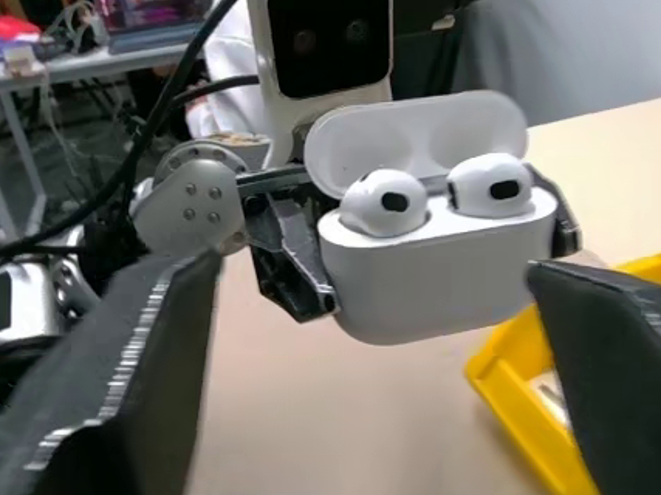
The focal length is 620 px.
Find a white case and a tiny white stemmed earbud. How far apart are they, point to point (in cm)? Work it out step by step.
White case: pixel (448, 277), depth ≈ 12.8 cm
Tiny white stemmed earbud: pixel (383, 204), depth ≈ 12.3 cm
Gap across the image ≈ 2.0 cm
Depth gap = 12.8 - 12.3 = 0.5 cm
Total distance = sqrt(gap across the image^2 + depth gap^2) = sqrt(2.0^2 + 0.5^2) = 2.1 cm
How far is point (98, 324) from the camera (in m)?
0.071
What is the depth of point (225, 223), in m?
0.283
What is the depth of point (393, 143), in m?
0.138
